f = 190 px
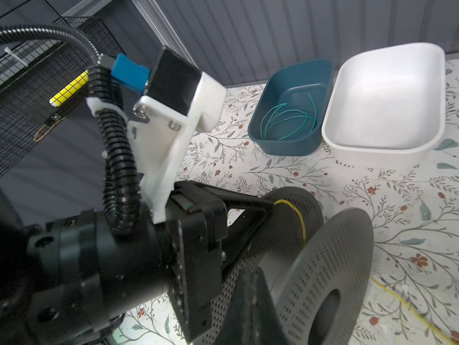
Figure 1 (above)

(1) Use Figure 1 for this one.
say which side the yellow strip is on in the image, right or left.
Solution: right
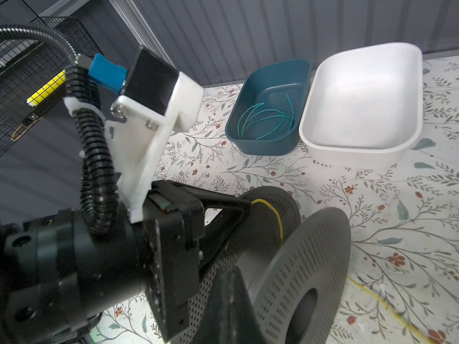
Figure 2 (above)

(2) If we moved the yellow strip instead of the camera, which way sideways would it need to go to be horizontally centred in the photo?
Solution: left
